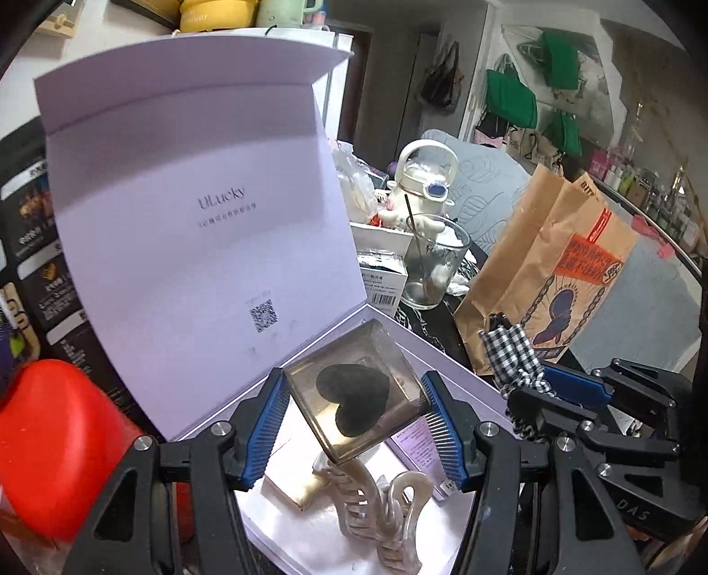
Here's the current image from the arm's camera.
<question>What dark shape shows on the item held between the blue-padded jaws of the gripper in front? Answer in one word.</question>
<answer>Heart</answer>
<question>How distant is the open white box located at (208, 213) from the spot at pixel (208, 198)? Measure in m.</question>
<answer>0.010 meters or so.</answer>
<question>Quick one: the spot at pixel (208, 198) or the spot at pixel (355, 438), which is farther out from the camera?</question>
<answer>The spot at pixel (208, 198) is the more distant one.</answer>
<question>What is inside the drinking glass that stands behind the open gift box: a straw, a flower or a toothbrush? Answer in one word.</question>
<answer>Straw</answer>
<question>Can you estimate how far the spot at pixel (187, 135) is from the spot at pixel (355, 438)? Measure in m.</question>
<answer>About 0.192 meters apart.</answer>
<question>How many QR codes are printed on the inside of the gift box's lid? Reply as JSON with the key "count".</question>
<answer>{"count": 1}</answer>
